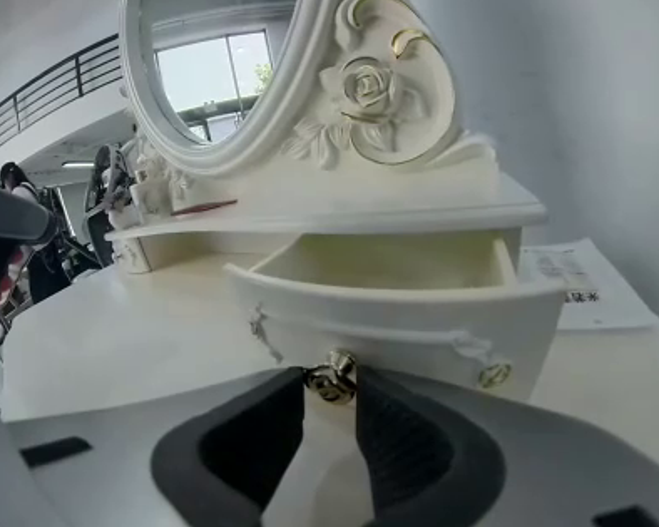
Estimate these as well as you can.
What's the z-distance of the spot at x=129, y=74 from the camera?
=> 0.369 m
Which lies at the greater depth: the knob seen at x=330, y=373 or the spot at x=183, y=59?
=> the spot at x=183, y=59
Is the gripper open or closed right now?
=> It is mostly closed, with its fingertips pinched around a small metal knob.
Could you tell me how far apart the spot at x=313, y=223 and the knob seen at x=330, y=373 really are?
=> 0.098 m
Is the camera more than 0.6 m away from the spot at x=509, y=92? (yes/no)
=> no
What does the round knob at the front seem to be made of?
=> Shiny, gold-coloured metal
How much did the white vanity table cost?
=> I can't tell its price from the photo.
